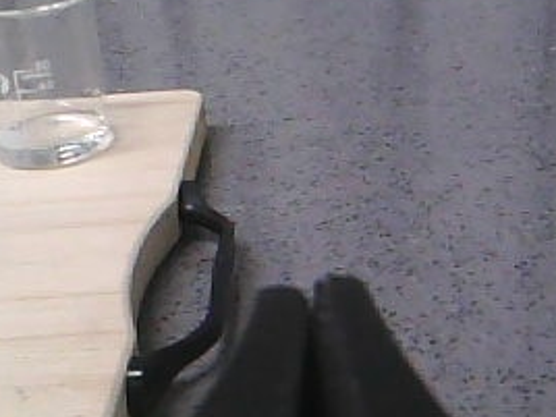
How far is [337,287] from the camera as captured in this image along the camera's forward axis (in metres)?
0.114

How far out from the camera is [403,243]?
34.2 cm

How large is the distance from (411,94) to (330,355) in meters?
0.376

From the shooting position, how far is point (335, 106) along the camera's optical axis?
457 millimetres

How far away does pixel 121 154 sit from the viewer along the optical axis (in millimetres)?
381

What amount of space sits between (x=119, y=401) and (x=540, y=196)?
7.04 inches

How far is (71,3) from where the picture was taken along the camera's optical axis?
0.350m

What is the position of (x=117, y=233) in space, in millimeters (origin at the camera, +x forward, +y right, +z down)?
(326, -50, 7)

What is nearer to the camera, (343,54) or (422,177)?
(422,177)

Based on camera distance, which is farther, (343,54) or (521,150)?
(343,54)

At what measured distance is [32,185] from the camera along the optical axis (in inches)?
14.34

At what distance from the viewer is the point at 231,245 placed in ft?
1.081

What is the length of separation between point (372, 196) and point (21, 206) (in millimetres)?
124

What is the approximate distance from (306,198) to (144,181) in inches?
2.39

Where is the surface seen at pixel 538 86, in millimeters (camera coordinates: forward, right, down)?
(460, 120, -56)

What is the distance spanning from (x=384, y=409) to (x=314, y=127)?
35.3 centimetres

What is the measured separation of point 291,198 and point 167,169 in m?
0.048

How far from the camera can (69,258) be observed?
1.028 feet

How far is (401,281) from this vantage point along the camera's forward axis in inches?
12.72

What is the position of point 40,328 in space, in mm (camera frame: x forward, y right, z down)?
(281, -63, 31)
